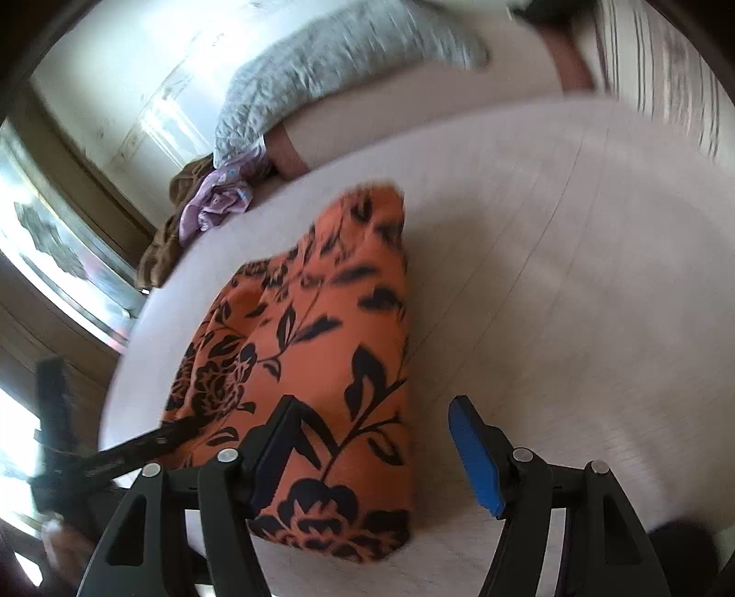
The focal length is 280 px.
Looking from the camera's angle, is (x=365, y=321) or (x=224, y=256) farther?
(x=224, y=256)

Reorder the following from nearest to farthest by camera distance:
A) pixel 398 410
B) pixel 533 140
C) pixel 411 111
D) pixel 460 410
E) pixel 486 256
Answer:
pixel 460 410 → pixel 398 410 → pixel 486 256 → pixel 533 140 → pixel 411 111

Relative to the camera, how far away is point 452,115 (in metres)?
0.41

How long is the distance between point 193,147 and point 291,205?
0.77m

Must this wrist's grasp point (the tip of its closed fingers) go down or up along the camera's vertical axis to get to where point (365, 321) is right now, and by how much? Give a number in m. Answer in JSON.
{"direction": "up", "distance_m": 0.036}

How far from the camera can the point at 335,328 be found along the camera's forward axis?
141mm

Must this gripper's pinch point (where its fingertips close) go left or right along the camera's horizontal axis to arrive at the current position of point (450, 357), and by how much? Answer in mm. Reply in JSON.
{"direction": "right", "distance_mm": 47}

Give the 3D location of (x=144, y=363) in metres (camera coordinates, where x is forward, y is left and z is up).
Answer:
(0.414, 0.453, -0.085)

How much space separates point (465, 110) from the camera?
0.40 m

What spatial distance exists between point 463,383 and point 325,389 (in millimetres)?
81

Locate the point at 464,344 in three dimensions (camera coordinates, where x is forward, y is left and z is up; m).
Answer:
(0.168, -0.057, -0.015)

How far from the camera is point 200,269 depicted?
50.0cm

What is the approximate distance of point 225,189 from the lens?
1.713 feet

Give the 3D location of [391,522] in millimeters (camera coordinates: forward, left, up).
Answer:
(93, -8, -83)

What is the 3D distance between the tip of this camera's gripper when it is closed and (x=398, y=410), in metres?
0.01

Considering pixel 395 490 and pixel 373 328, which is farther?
pixel 373 328

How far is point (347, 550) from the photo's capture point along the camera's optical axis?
0.285 ft

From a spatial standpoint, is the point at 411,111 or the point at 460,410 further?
the point at 411,111

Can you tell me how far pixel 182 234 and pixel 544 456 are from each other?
2.681 ft

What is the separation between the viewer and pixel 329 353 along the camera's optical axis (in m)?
0.13

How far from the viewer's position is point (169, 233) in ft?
2.04

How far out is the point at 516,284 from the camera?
173 mm

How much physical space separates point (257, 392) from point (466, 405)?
11.7 centimetres

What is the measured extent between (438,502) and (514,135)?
1.377ft

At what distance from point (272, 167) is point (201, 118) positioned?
1.632 ft

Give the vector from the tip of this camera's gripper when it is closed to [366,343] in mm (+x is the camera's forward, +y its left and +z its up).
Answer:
(1, 4, 26)

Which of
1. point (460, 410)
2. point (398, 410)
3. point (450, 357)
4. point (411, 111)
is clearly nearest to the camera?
point (460, 410)
